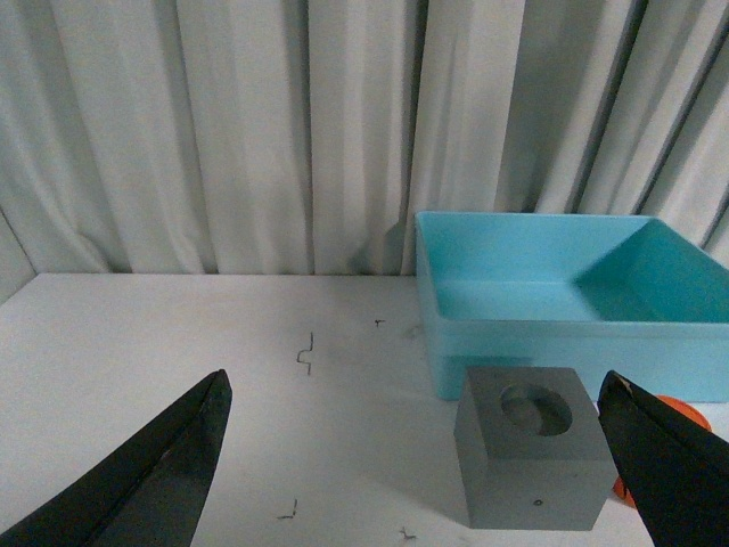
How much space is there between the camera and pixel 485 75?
0.484 metres

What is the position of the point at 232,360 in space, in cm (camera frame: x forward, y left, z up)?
(49.4, 14.3, -8.7)

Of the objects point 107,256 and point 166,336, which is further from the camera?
point 107,256

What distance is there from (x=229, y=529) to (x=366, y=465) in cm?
11.6

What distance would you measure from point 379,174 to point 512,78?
18.0 centimetres

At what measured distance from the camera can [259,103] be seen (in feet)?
1.660

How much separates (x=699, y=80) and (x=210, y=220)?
60.5 centimetres

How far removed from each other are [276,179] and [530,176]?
0.321 meters

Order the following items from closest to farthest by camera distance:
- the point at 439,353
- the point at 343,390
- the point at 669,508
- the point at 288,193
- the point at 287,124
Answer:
the point at 669,508, the point at 439,353, the point at 343,390, the point at 287,124, the point at 288,193

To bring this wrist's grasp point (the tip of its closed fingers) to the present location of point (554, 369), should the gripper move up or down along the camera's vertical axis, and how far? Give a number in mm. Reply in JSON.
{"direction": "down", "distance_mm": 51}

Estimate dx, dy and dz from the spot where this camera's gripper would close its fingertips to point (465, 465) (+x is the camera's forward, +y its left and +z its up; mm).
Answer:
(258, -71, -126)

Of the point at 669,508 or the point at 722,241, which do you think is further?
the point at 722,241

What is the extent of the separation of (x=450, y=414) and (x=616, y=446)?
352 millimetres

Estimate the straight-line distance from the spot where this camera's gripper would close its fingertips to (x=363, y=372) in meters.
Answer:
0.387

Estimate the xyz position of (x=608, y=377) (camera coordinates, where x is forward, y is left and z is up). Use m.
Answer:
(0.099, -0.054, -0.021)

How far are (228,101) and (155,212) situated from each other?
18.1 cm

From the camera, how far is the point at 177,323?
1.801ft

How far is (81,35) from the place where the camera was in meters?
0.463

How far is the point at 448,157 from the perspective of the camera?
533 millimetres

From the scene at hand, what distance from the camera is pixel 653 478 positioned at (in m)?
0.084

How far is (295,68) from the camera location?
49.2 cm

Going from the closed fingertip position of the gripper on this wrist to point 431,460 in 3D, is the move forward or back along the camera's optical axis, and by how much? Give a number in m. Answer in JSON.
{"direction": "forward", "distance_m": 0.287}

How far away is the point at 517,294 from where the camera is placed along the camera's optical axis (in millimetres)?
605

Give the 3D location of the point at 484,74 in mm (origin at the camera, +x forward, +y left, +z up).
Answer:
(483, -129, 219)

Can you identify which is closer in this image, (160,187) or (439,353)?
(439,353)

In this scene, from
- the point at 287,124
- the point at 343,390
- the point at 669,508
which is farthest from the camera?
the point at 287,124

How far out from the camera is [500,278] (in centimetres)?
62.5
